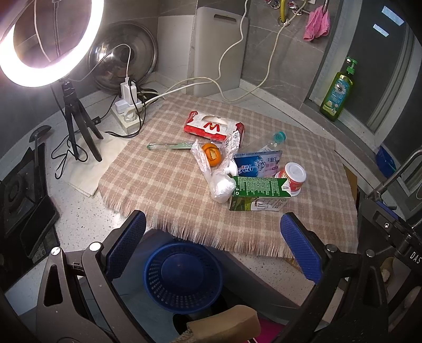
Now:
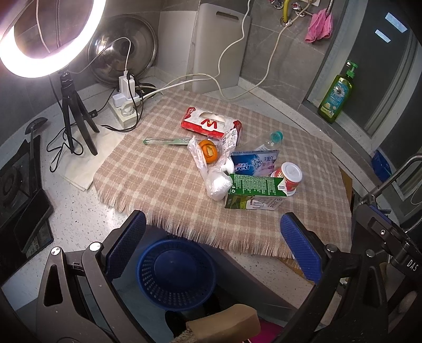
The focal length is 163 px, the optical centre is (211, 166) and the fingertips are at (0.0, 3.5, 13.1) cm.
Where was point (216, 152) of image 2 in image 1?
[220, 154]
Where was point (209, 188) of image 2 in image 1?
[213, 191]
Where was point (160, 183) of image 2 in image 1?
[164, 187]
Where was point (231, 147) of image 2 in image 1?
[234, 149]
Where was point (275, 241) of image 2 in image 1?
[280, 242]
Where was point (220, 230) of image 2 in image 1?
[225, 232]
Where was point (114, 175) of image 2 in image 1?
[118, 180]
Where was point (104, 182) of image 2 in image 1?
[109, 187]
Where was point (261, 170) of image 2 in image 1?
[265, 171]
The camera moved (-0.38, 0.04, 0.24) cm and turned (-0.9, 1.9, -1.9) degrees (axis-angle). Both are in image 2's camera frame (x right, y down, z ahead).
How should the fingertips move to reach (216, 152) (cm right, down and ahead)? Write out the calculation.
Same point in image 1: (220, 154)
Lens distortion: small
With the camera's turn undone = (220, 154) rotated by (0.9, -1.9, 1.9) degrees = (215, 152)
Disparity in x = 215 - 216 = -1 px, too small to triangulate
Depth by eye ≈ 35.3 cm
Right of the camera ≈ 1.1 cm
Down from the camera ≈ -3.2 cm
Offset = (right, down, depth) - fingertips = (1.1, -3.2, 35.3) - (0.0, 3.5, 13.1) = (1.1, -6.7, 22.2) cm
Between the fingers? no
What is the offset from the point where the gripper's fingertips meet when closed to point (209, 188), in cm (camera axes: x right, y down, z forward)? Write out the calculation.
Same point in image 1: (213, 191)
Lens distortion: small
With the camera's turn undone = (213, 191) rotated by (0.9, -1.9, 1.9) degrees = (207, 188)
Disparity in x = 207 - 209 = -2 px, too small to triangulate
Depth by eye ≈ 26.7 cm
Right of the camera = (x - centre x) · depth / focal length = (209 - 211) · 26.7 / 163 = -0.3 cm
Down from the camera = (y - centre y) · depth / focal length = (188 - 166) · 26.7 / 163 = 3.6 cm
Offset = (right, down, depth) - fingertips = (-0.3, 3.6, 26.7) - (0.0, 3.5, 13.1) = (-0.3, 0.1, 13.6) cm
Between the fingers? no
